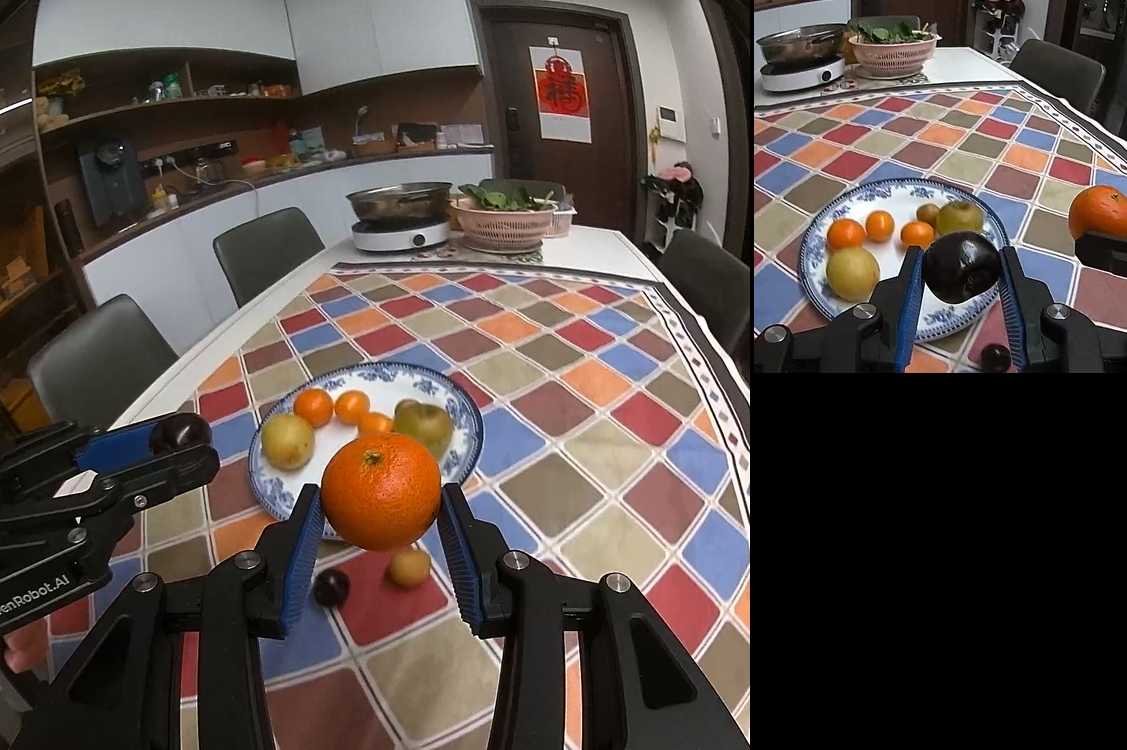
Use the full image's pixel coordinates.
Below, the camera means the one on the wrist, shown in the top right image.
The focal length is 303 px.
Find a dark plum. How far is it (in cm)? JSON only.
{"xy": [963, 266], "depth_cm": 10.4}
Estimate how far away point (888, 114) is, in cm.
58.0
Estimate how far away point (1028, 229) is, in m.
0.347
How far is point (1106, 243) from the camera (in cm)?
13.0
